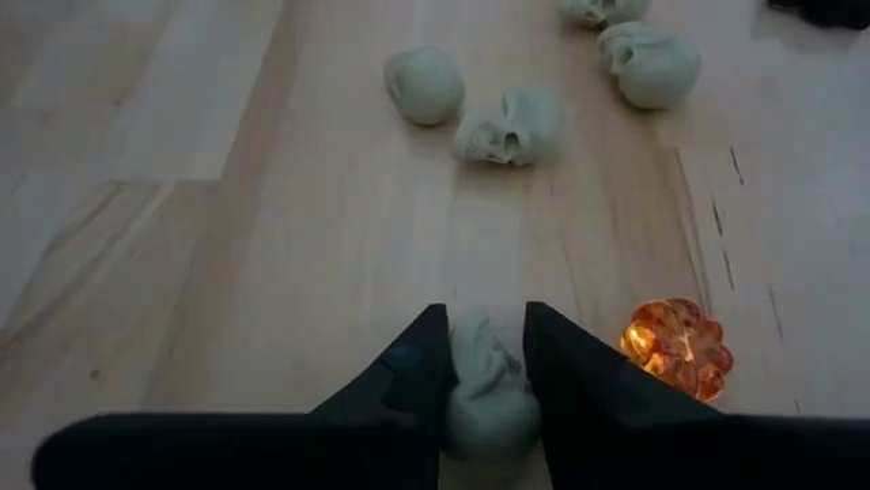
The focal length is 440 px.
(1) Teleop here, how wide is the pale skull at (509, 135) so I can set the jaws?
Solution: ~20 mm
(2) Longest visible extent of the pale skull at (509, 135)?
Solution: ~28 mm
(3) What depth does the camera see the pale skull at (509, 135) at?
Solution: ~124 mm
